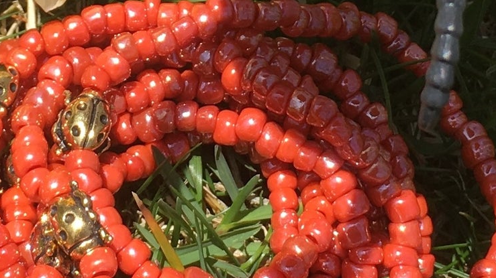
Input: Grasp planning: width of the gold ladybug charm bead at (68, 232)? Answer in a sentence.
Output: The physical width of the gold ladybug charm bead at (68, 232) comes out to 10 mm.
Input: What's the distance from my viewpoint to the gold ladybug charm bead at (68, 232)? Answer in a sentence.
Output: Relative to the camera, the gold ladybug charm bead at (68, 232) sits at a depth of 272 mm.
